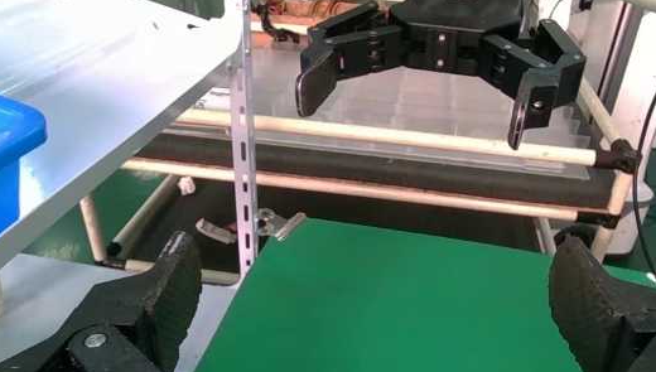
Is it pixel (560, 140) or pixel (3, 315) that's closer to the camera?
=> pixel (3, 315)
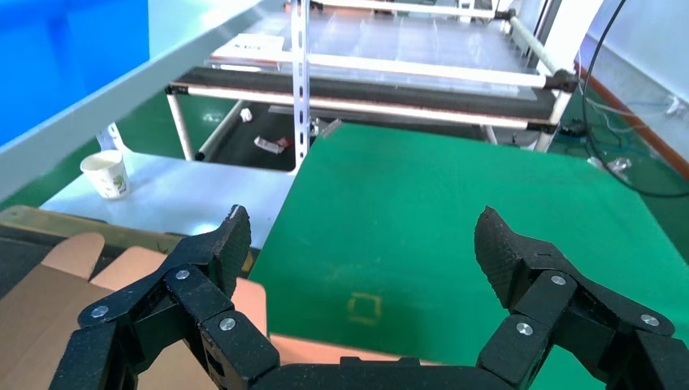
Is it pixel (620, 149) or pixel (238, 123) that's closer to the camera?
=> pixel (238, 123)
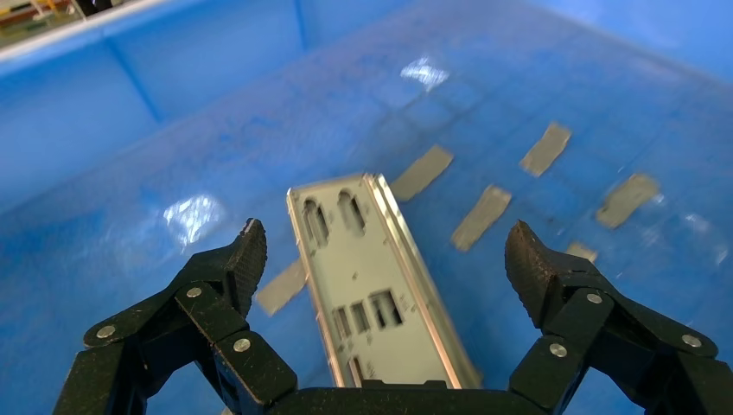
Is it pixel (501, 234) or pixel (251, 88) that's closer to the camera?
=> pixel (501, 234)
